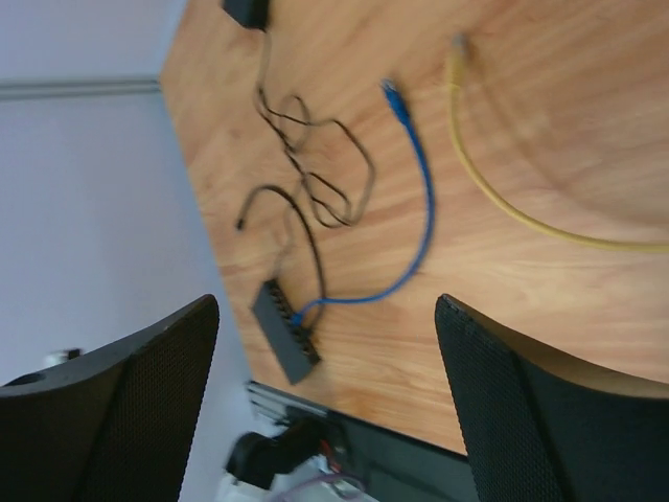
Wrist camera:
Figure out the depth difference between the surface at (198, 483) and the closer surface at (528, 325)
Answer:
55.4 centimeters
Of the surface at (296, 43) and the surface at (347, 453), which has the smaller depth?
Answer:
the surface at (296, 43)
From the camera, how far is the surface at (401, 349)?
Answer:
45.8 centimeters
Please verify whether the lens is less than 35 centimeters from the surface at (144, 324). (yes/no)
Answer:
no
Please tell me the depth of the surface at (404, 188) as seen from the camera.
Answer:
38.8 centimeters
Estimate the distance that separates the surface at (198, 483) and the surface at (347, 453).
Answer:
45.2 centimeters
